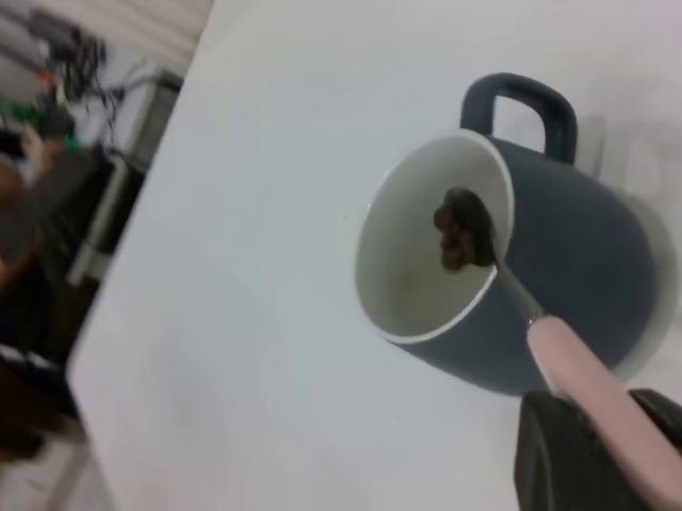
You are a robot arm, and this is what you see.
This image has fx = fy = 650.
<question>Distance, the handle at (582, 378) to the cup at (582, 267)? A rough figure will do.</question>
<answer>0.11 metres</answer>
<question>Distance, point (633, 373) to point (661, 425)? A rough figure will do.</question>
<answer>0.15 metres</answer>
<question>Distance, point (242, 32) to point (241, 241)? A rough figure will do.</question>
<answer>0.25 metres</answer>
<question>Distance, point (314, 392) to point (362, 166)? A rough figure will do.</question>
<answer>0.15 metres</answer>
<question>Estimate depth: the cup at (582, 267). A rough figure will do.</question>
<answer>0.22 metres</answer>
